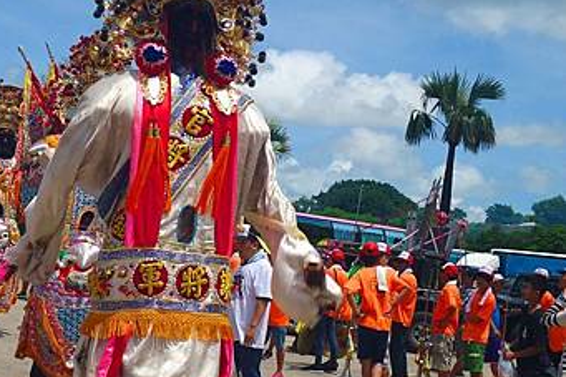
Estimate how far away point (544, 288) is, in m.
8.148
